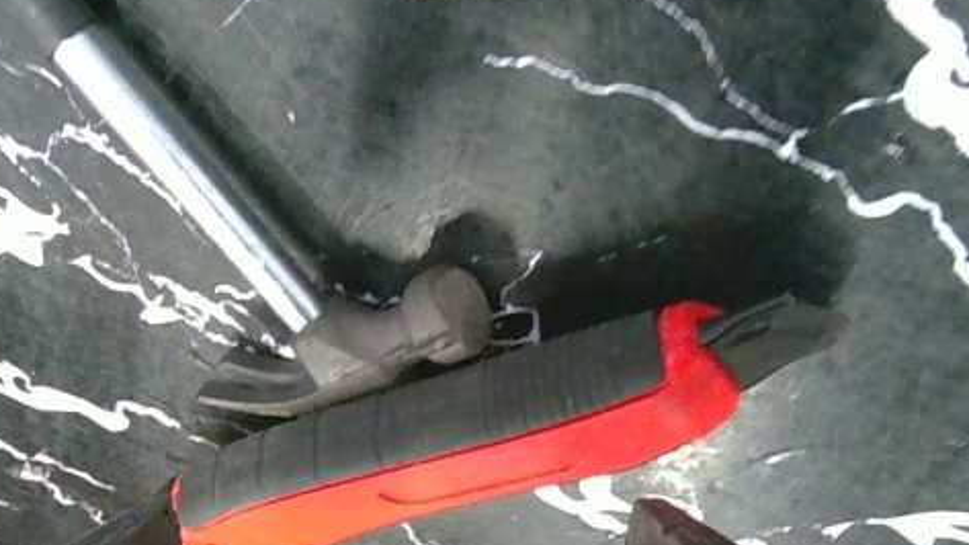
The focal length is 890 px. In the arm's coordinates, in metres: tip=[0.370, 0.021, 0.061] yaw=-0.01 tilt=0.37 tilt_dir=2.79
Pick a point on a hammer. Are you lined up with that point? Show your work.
Hammer: pixel (363, 343)
Where the gripper would land: (417, 410)
Offset right in the picture ≈ -0.013 m
Offset up in the picture ≈ 0.007 m
Picture right, in the arm's axes = (cos(yaw), sin(yaw)) = (cos(-0.01), sin(-0.01)) = (1.000, -0.010)
Picture up, in the arm's axes = (-sin(yaw), cos(yaw)) = (0.010, 1.000)
Move = offset right × picture right + offset up × picture up = -0.013 × (1.000, -0.010) + 0.007 × (0.010, 1.000) = (-0.013, 0.007) m
Goal = tip + move = (0.370, 0.021) + (-0.013, 0.007) = (0.357, 0.028) m
Distance to move = √((-0.013)² + 0.007²) = 0.015 m
Lined up (within 0.02 m)? 0.015 < 0.02, so yes
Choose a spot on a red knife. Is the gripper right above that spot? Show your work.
Red knife: pixel (466, 437)
Where the gripper would land: (417, 410)
Offset right in the picture ≈ 0.011 m
Offset up in the picture ≈ 0.000 m
Picture right, in the arm's axes = (cos(yaw), sin(yaw)) = (cos(-0.01), sin(-0.01)) = (1.000, -0.010)
Picture up, in the arm's axes = (-sin(yaw), cos(yaw)) = (0.010, 1.000)
Move = offset right × picture right + offset up × picture up = 0.011 × (1.000, -0.010) + 0.000 × (0.010, 1.000) = (0.011, 0.000) m
Goal = tip + move = (0.370, 0.021) + (0.011, 0.000) = (0.381, 0.021) m
Distance to move = √(0.011² + 0.000²) = 0.011 m
Lined up (within 0.02 m)? 0.011 < 0.02, so yes
